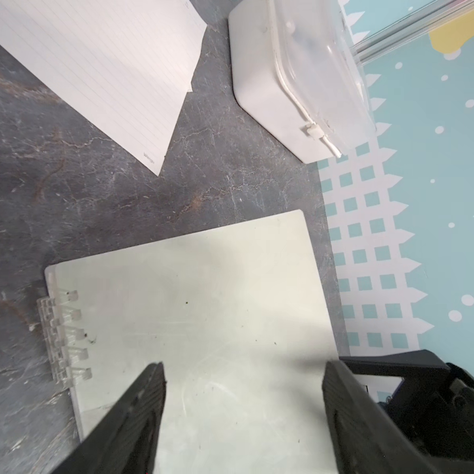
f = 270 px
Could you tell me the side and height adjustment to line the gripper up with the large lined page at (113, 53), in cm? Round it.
10 to the left / 11 up
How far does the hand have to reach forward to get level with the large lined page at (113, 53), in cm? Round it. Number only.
17
